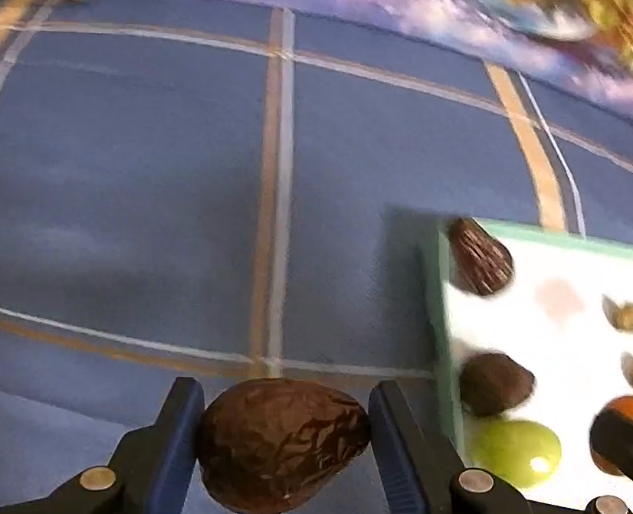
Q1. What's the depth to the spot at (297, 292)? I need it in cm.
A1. 25

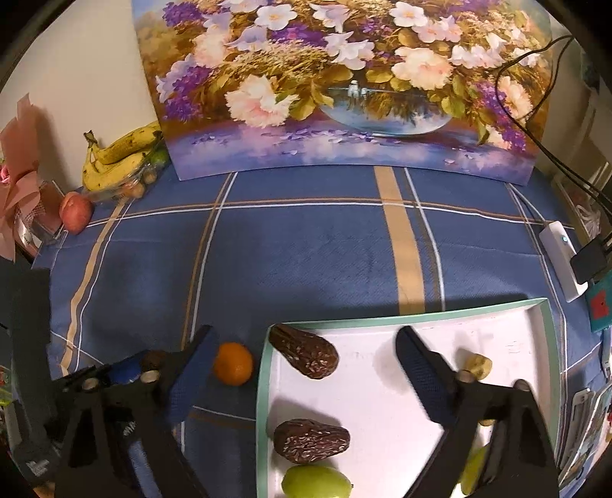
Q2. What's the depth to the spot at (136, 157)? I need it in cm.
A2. 28

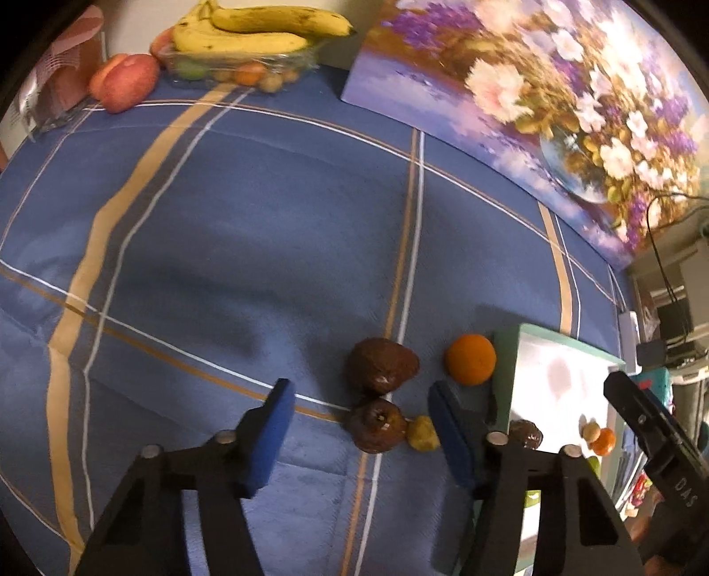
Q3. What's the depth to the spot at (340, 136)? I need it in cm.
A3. 21

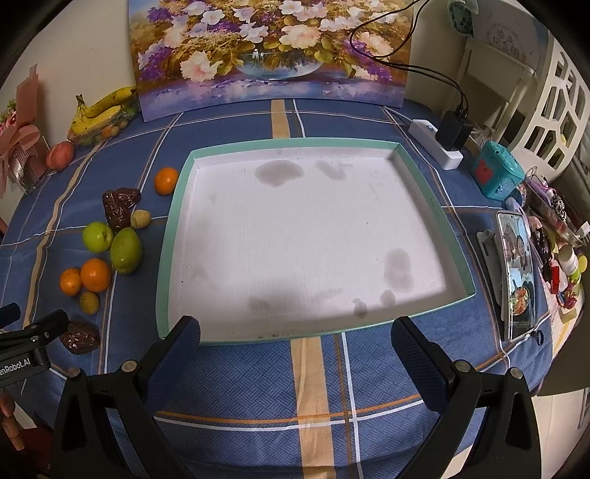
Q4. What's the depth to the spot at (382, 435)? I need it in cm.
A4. 13

